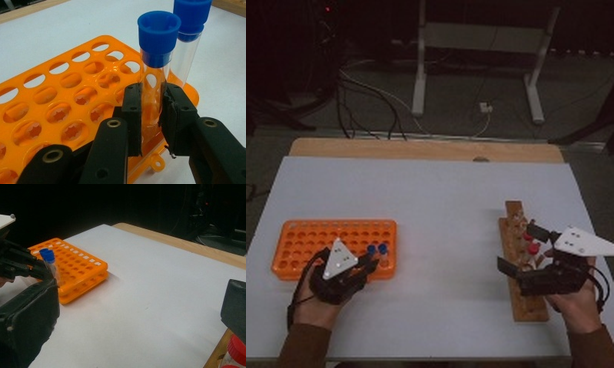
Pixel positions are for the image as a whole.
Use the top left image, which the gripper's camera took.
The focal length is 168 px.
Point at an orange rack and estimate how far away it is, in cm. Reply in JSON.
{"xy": [51, 111], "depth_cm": 12.1}
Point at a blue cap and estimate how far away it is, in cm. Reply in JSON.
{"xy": [158, 46], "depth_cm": 5.7}
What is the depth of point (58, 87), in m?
0.133
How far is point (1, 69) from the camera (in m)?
0.221
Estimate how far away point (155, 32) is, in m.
0.054
